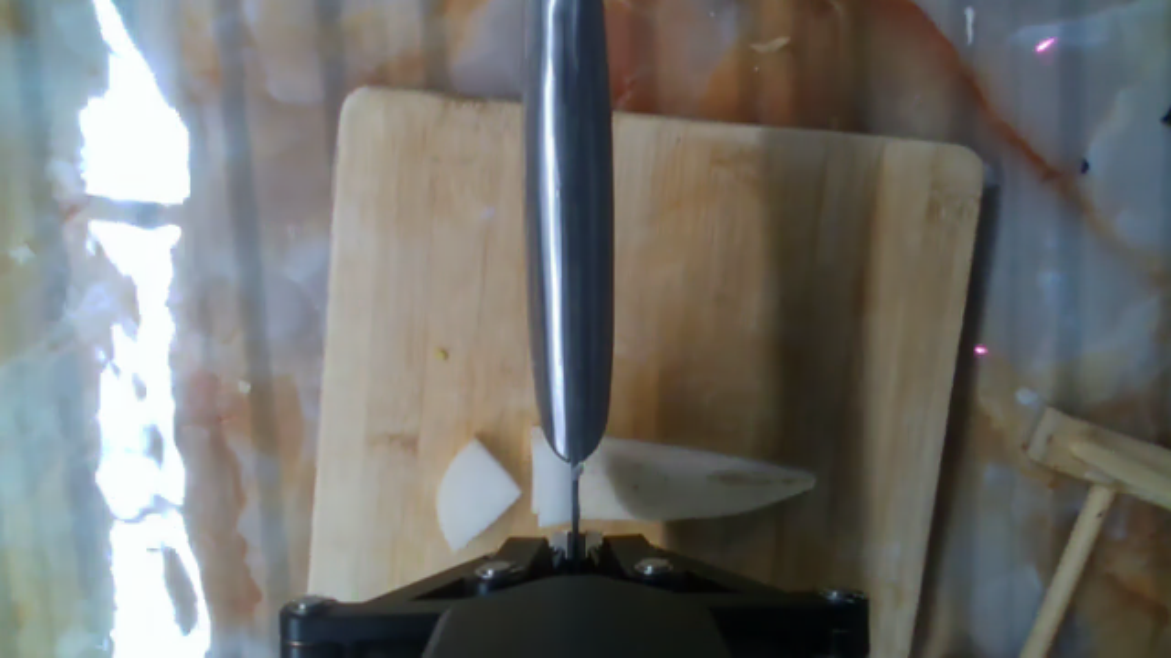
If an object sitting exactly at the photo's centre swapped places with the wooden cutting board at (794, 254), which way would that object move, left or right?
right

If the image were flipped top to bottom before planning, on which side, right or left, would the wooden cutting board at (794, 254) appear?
right

